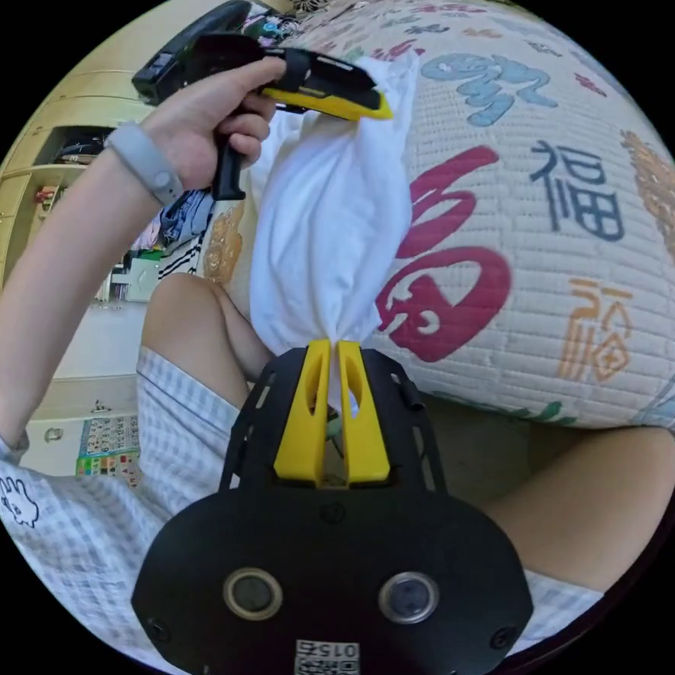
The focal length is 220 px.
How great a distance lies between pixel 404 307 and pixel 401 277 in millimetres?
23

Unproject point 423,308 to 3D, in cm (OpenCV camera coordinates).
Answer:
(6.3, -2.2, 15.1)

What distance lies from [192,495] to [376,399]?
0.926 feet

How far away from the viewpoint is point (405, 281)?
0.513ft

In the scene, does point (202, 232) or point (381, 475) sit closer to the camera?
point (381, 475)

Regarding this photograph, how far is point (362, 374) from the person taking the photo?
0.312 feet

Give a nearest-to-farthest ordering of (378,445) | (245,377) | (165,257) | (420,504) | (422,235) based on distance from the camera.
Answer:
(420,504) < (378,445) < (422,235) < (245,377) < (165,257)

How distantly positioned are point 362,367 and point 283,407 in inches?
1.60

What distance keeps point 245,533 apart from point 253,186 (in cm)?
43.2

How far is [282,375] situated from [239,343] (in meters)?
0.324

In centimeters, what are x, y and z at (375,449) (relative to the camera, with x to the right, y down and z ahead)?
(1.3, 3.6, 6.4)

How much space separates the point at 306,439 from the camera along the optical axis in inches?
2.65

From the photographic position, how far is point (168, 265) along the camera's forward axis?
0.528 metres

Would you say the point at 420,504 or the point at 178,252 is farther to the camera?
the point at 178,252

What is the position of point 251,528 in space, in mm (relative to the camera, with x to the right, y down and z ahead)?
(-21, 47, 37)

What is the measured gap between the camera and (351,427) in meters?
0.072

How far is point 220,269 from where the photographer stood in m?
0.388

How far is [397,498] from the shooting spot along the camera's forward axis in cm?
4.5

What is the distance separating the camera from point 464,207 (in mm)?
117

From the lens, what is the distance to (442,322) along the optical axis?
14.3cm

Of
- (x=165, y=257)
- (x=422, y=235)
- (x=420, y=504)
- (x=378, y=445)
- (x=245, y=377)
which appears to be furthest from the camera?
(x=165, y=257)

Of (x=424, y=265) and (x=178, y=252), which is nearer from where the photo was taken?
(x=424, y=265)

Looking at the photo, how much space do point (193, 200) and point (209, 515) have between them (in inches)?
25.89
